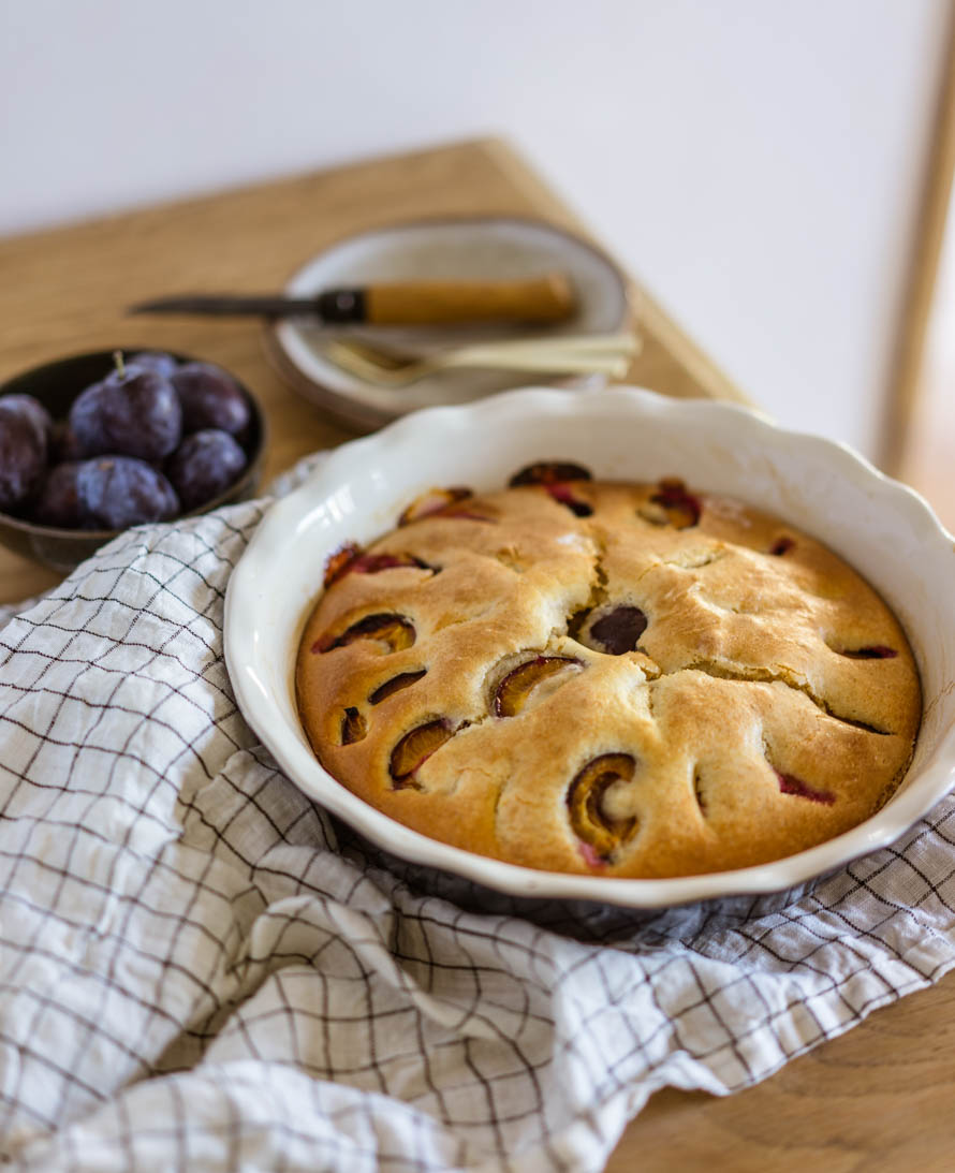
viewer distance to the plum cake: 62.9 cm.
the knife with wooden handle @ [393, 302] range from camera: 87.4 cm.
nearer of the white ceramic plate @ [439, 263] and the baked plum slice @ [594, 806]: The baked plum slice.
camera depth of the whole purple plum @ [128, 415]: 70.5 cm.
